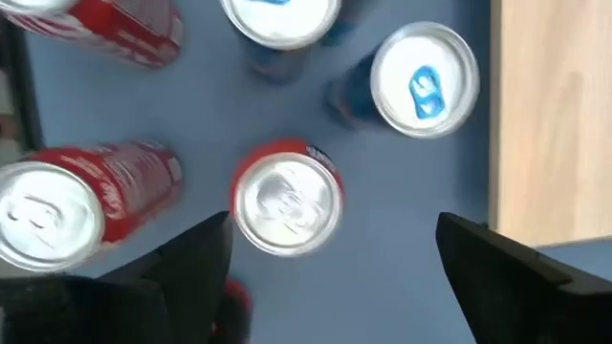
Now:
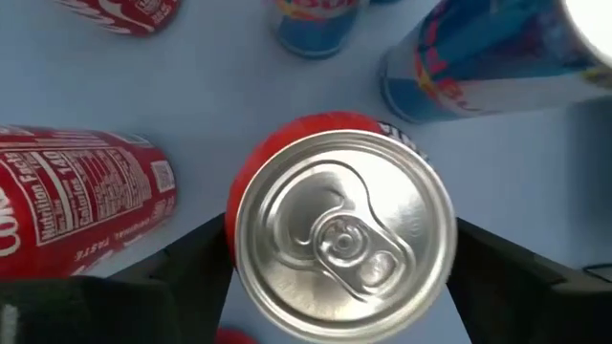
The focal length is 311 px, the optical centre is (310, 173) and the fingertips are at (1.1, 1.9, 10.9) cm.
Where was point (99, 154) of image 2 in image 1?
[142, 158]
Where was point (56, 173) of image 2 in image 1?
[129, 173]
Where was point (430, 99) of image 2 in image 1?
[351, 121]
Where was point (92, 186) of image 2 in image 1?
[145, 180]
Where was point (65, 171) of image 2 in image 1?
[132, 172]
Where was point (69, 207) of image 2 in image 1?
[138, 192]
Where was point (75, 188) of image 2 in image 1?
[138, 181]
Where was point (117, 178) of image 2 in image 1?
[153, 173]
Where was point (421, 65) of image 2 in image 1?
[344, 104]
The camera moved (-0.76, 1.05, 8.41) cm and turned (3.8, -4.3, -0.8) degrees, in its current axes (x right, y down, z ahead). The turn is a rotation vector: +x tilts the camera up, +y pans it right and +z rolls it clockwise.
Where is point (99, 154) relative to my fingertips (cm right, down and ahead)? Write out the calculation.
In image 1: (142, 158)
Lens distortion: small
With the camera's turn undone = (142, 158) rotated by (-3.8, 4.3, 0.8) degrees = (171, 177)
Shift in x = 171 - 99 = 72 px
Pixels from centre = 171 - 310 = -139 px
Depth = (focal length × move right - pixels from centre × move ahead) / shift = (311 × (-0.76) - (-139) × 8.41) / 72 = (-236.36 - (-1168.99)) / 72 = 932.63 / 72 = 13.0 cm
Right of the camera = (x - centre x) × depth / focal length = (99 - 310) × 13.0 / 311 = -8.8 cm
Down from the camera = (y - centre y) × depth / focal length = (154 - 173) × 13.0 / 311 = -0.8 cm
From the fingertips = (right, down, depth) - fingertips = (-8.8, -0.8, 13.0) - (1.1, 1.9, 10.9) = (-9.9, -2.7, 2.1) cm
Between the fingers? no
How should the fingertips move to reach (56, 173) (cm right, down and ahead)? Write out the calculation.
In image 1: (129, 173)
Lens distortion: small
With the camera's turn undone = (129, 173) rotated by (-3.8, 4.3, 0.8) degrees = (159, 191)
Shift in x = 159 - 56 = 103 px
Pixels from centre = 159 - 310 = -151 px
Depth = (focal length × move right - pixels from centre × move ahead) / shift = (311 × (-0.76) - (-151) × 8.41) / 103 = (-236.36 - (-1269.91)) / 103 = 1033.55 / 103 = 10.0 cm
Right of the camera = (x - centre x) × depth / focal length = (56 - 310) × 10.0 / 311 = -8.2 cm
Down from the camera = (y - centre y) × depth / focal length = (173 - 173) × 10.0 / 311 = 0.0 cm
From the fingertips = (right, down, depth) - fingertips = (-8.2, 0.0, 10.0) - (1.1, 1.9, 10.9) = (-9.3, -1.9, -0.9) cm
Between the fingers? no
